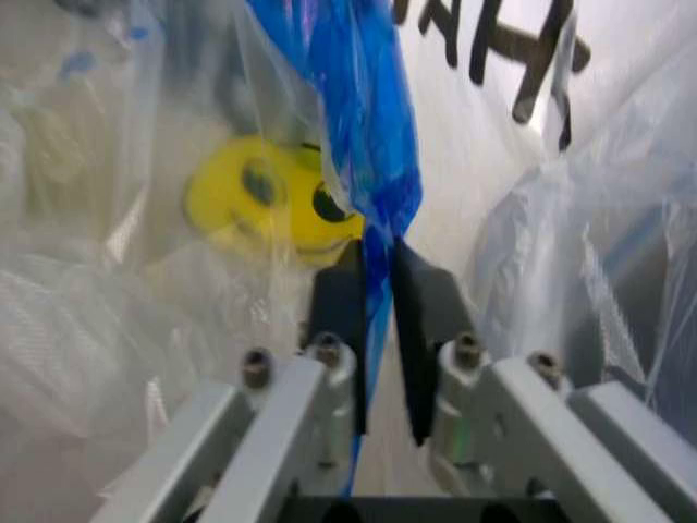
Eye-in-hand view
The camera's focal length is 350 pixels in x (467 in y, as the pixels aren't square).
Operator: Camera-to-bag at 364,131 range?
A: 8.2 centimeters B: 12.6 centimeters
Robot: B
Operator: Camera-to-spot at 500,51 range?
A: 19.6 centimeters B: 27.8 centimeters
Robot: B
Operator: Camera-to-spot at 211,359 range?
A: 99.3 centimeters B: 46.7 centimeters C: 210.9 centimeters D: 22.0 centimeters
Robot: D
Operator: Camera-to-spot at 331,93 range?
A: 12.2 centimeters B: 21.4 centimeters C: 4.0 centimeters D: 7.0 centimeters
Robot: A
Operator: Camera-to-spot at 191,343 range?
A: 21.7 centimeters B: 39.1 centimeters
Robot: A
Operator: Camera-to-spot at 364,81 range?
A: 7.1 centimeters B: 12.2 centimeters
Robot: B
Operator: How far does the camera sit from the spot at 364,252?
A: 25.6 centimeters B: 12.9 centimeters
Robot: B
Operator: Please estimate how far the bag at 364,131 lies from the spot at 331,93. I need it in centimeters.
Robot: 1.5 centimeters
